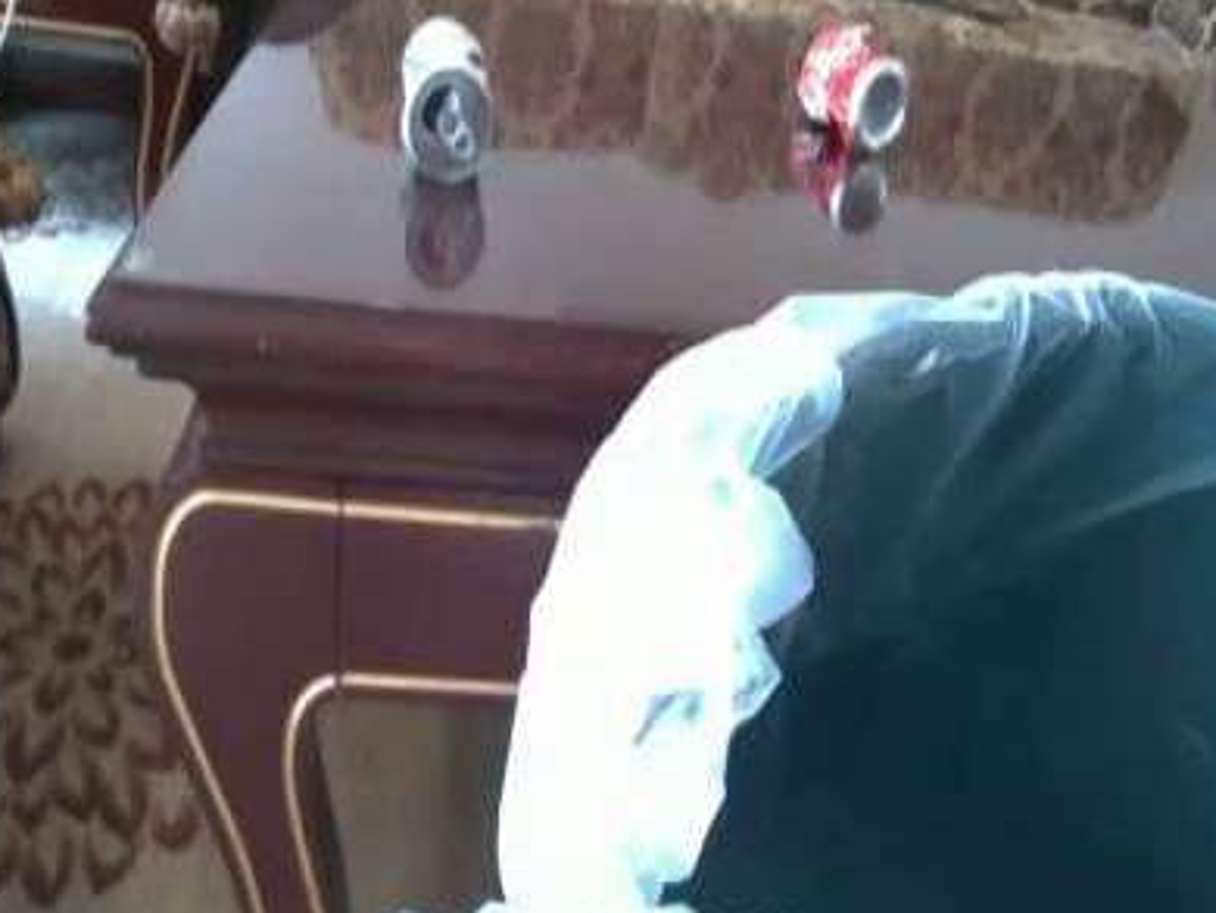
the red-and-white can seen at <849, 79>/the trash bin seen at <1117, 761> farther from lens: The red-and-white can.
the red-and-white can seen at <849, 79> maximum length: 9.6 cm.
the trash bin seen at <1117, 761> / the red-and-white can seen at <849, 79> distance: 67.2 cm.
